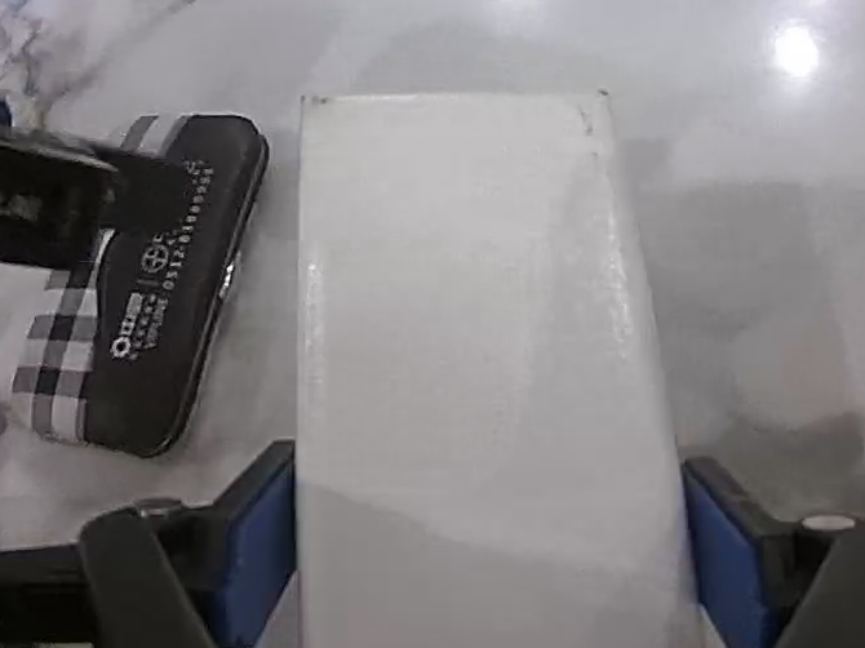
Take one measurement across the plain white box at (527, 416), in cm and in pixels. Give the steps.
Real size ≈ 5.1 cm
Opposite edges: (299, 421), (668, 413)
Apparent size = √((668 − 299)² + (421 − 413)²) = 369 px
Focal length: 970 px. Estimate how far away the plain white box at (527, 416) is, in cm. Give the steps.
Distance = focal length × real size ÷ apparent size = 970 × 5.1 ÷ 369 = 13.4 cm
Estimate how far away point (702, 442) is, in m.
0.215
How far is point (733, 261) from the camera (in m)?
0.235
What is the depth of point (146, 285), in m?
0.253
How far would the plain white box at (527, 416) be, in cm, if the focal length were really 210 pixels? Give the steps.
Distance = focal length × real size ÷ apparent size = 210 × 5.1 ÷ 369 = 2.9 cm
